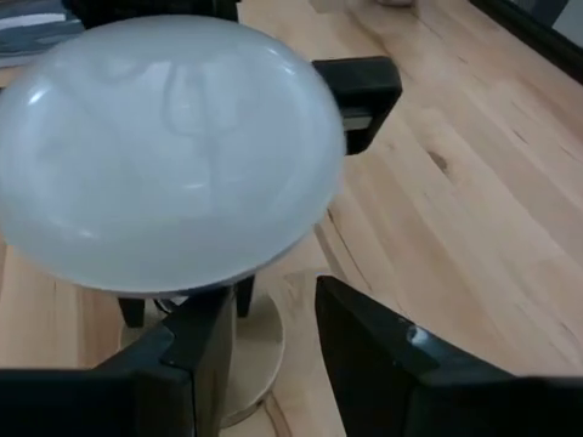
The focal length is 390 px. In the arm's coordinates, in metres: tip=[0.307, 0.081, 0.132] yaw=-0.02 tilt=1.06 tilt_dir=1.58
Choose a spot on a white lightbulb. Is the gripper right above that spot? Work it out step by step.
White lightbulb: at (159, 157)
Going straight down, the gripper lands at: (267, 415)
Error right in the image ≈ -0.027 m
Error up in the image ≈ 0.011 m
Image right, in the arm's axes = (cos(yaw), sin(yaw)) = (cos(-0.02), sin(-0.02)) = (1.000, -0.020)
Image up, in the arm's axes = (-sin(yaw), cos(yaw)) = (0.020, 1.000)
Move = error right × image right + error up × image up = -0.027 × (1.000, -0.020) + 0.011 × (0.020, 1.000) = (-0.027, 0.012) m
Target = tip + move = (0.307, 0.081) + (-0.027, 0.012) = (0.280, 0.093) m
Length of the move = √((-0.027)² + 0.012²) = 0.030 m
Lined up (within 0.02 m)? 0.030 ≥ 0.02, so no
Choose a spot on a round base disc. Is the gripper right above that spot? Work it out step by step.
Round base disc: at (259, 335)
Going straight down, the gripper lands at: (267, 415)
Error right in the image ≈ -0.004 m
Error up in the image ≈ 0.038 m
Image right, in the arm's axes = (cos(yaw), sin(yaw)) = (cos(-0.02), sin(-0.02)) = (1.000, -0.020)
Image up, in the arm's axes = (-sin(yaw), cos(yaw)) = (0.020, 1.000)
Move = error right × image right + error up × image up = -0.004 × (1.000, -0.020) + 0.038 × (0.020, 1.000) = (-0.003, 0.038) m
Target = tip + move = (0.307, 0.081) + (-0.003, 0.038) = (0.304, 0.119) m
Length of the move = √((-0.003)² + 0.038²) = 0.038 m
Lined up (within 0.02 m)? 0.038 ≥ 0.02, so no
